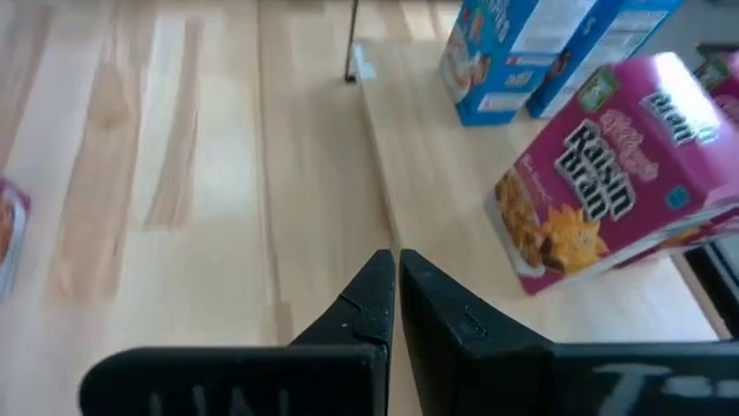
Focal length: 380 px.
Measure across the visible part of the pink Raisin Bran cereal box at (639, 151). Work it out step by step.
Actual size: about 13.0 cm
Edges: (492, 222), (721, 112)
Size in the image = sqrt((721 - 492)^2 + (222 - 112)^2) = 254 px
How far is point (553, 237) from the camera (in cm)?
20.6
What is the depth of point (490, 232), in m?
0.256
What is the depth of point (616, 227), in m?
0.168
